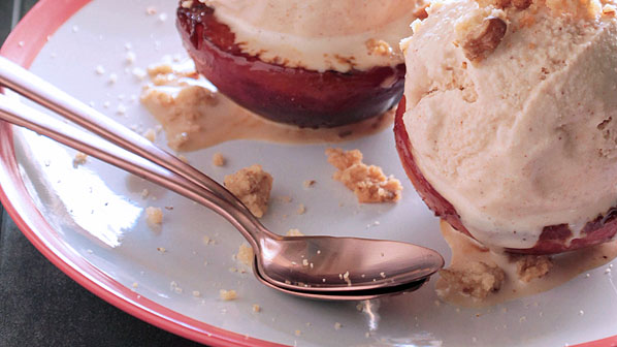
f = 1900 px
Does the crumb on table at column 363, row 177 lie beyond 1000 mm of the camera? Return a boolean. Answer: false
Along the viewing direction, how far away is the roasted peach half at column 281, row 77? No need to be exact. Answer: 506 mm
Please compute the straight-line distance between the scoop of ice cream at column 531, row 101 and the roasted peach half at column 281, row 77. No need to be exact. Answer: 80 mm
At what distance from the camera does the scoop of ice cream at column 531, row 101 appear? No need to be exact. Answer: 457 mm
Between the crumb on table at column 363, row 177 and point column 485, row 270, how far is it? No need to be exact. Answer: 50 mm
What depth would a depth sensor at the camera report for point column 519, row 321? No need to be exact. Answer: 460 mm
